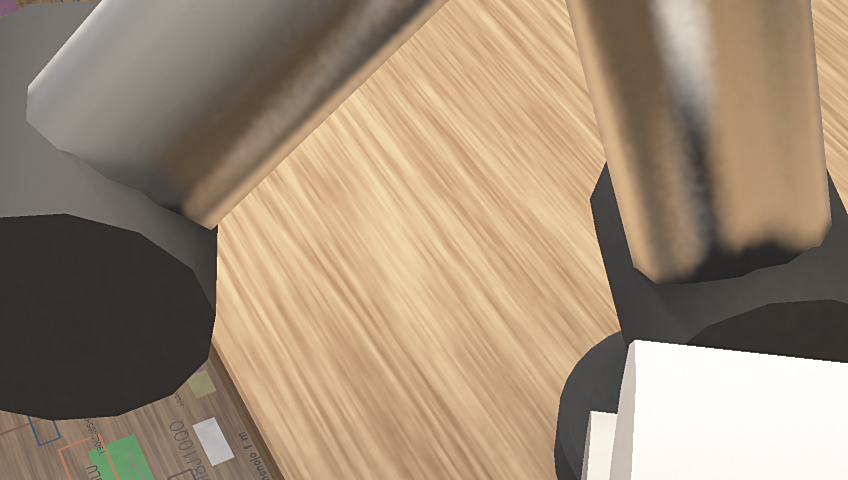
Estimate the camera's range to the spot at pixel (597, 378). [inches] approximately 24.2 inches
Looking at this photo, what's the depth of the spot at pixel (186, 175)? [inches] approximately 16.1 inches
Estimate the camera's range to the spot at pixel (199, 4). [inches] approximately 14.9 inches
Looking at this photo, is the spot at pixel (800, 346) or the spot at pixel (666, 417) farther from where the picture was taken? the spot at pixel (800, 346)
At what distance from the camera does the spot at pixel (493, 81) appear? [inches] approximately 32.4 inches
